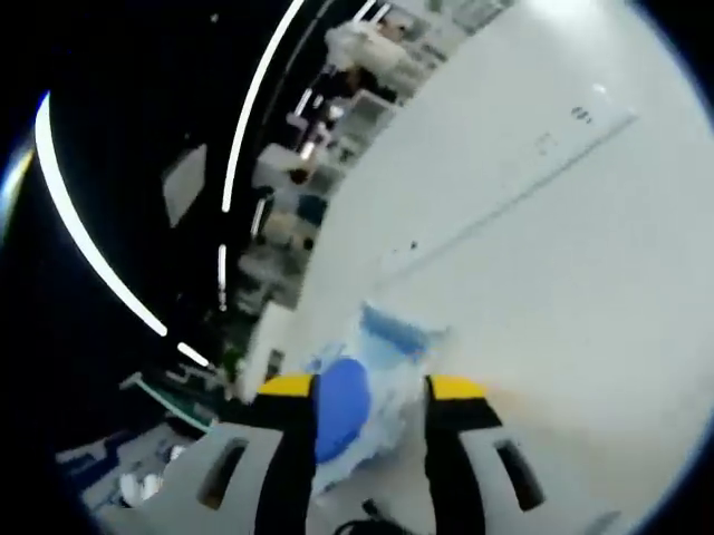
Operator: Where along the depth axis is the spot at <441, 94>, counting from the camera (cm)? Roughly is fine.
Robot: roughly 34 cm
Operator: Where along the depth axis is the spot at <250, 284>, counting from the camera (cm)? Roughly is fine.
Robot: roughly 458 cm
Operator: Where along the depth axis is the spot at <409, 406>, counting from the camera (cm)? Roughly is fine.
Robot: roughly 15 cm
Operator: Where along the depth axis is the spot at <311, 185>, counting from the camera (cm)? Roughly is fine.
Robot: roughly 258 cm
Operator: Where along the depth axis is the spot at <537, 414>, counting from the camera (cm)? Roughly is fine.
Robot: roughly 8 cm
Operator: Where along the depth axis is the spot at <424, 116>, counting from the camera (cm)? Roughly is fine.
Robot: roughly 37 cm
